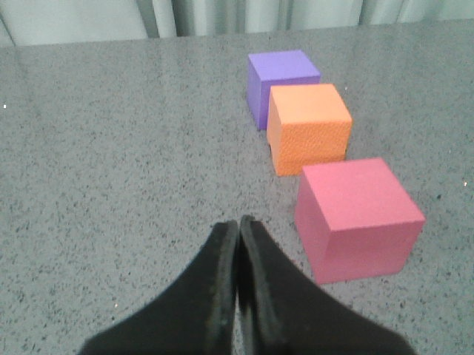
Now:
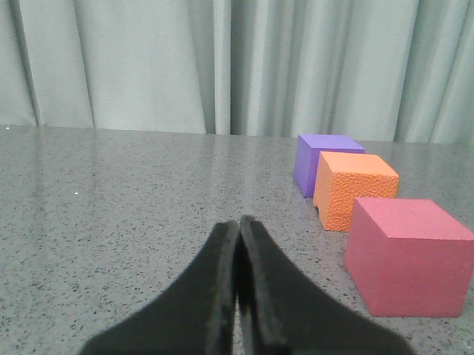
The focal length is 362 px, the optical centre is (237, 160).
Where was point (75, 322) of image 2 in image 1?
[28, 342]
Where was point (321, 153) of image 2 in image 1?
[272, 89]
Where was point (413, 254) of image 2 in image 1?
[356, 239]
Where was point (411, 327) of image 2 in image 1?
[353, 292]
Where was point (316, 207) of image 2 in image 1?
[269, 145]
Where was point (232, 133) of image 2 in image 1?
[178, 34]
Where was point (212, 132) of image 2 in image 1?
[155, 36]
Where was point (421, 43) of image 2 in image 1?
out of view
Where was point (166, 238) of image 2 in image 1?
[112, 213]
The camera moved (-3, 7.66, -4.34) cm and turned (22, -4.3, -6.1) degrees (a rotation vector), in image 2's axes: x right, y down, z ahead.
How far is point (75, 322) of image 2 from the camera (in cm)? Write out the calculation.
In image 1: (28, 342)
Lens distortion: small
With the camera's turn undone = (28, 342) rotated by (-22, 4.3, 6.1) degrees = (-27, 521)
Shift in y = 521 - 322 = 199 px
Pixels from centre = 521 - 160 = 361 px
Depth = (focal length × move down - pixels from centre × move ahead) / shift = (362 × 7.66 - 361 × (-4.34)) / 199 = (2772.92 - (-1566.74)) / 199 = 4339.66 / 199 = 21.8 cm
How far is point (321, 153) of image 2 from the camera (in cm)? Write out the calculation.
In image 1: (272, 89)
Lens distortion: small
With the camera's turn undone = (272, 89) rotated by (-22, 4.3, 6.1) degrees = (300, 235)
Shift in y = 235 - 153 = 82 px
Pixels from centre = 235 - 160 = 75 px
Depth = (focal length × move down - pixels from centre × move ahead) / shift = (362 × 7.66 - 75 × (-4.34)) / 82 = (2772.92 - (-325.5)) / 82 = 3098.42 / 82 = 37.8 cm
